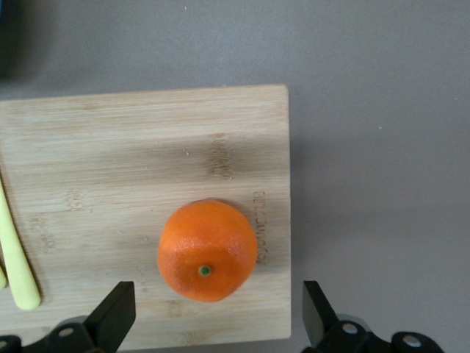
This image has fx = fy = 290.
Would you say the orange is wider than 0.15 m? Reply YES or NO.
NO
